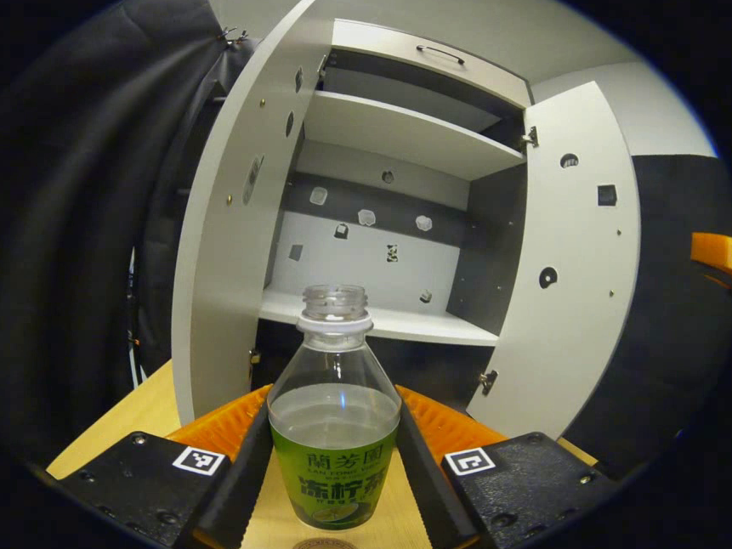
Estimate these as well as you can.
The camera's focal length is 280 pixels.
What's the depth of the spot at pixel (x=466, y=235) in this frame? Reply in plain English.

Roughly 27.4 inches.

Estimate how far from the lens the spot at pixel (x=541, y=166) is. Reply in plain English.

I'd say 16.2 inches.

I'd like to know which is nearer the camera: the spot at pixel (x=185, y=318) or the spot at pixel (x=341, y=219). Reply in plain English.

The spot at pixel (x=185, y=318).

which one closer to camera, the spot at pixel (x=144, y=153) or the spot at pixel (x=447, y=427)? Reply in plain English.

That's the spot at pixel (x=447, y=427).

